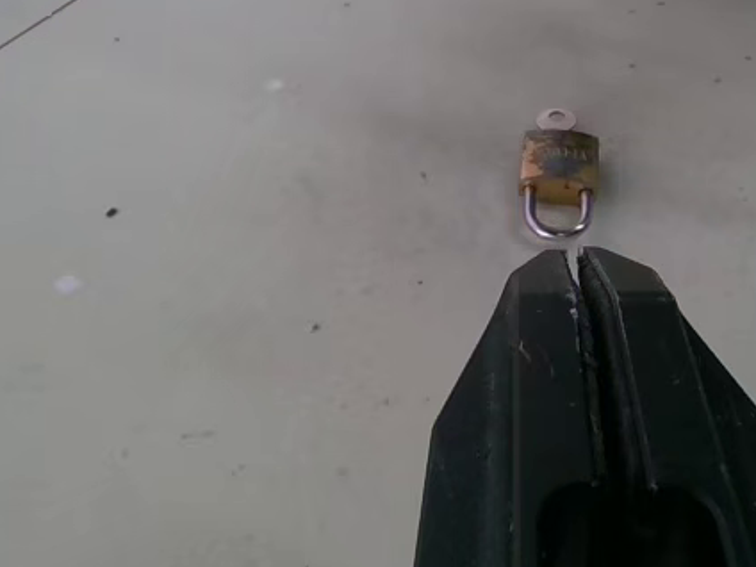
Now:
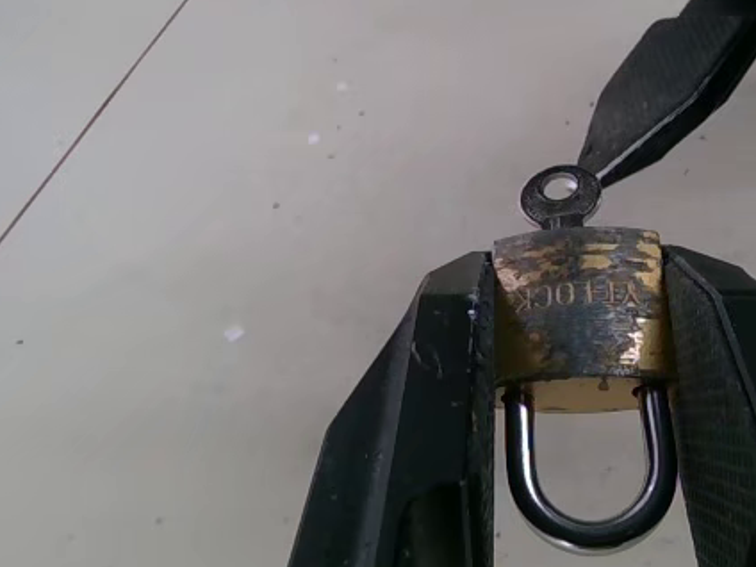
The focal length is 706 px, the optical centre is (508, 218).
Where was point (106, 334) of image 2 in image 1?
[181, 54]
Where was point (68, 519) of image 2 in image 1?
[106, 164]
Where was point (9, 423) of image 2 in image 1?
[89, 90]
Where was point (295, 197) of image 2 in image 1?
[367, 3]
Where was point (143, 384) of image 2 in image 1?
[194, 96]
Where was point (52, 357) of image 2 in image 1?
[136, 57]
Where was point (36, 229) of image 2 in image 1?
out of view
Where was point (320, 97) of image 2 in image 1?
out of view
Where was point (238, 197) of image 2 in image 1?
out of view
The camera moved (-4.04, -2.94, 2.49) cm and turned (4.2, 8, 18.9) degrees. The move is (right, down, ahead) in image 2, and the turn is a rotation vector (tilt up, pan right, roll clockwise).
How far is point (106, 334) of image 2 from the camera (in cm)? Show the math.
In image 1: (181, 54)
Lens distortion: small
Without the rotation = (181, 54) rotated by (-4.2, -8, -18.9) degrees = (26, 235)
Shift in y = 235 − 334 = -99 px
Pixels from centre = 235 − 218 = 17 px
Depth = (focal length × move down − pixels from centre × move ahead) ÷ shift = (706 × (-2.94) − 17 × 2.49) ÷ (-99) = (-2075.64 − 42.33) ÷ (-99) = -2117.97 ÷ (-99) = 21.4 cm
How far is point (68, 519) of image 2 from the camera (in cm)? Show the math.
In image 1: (106, 164)
Lens distortion: too large to triangulate
Depth by eye ≈ 16.5 cm
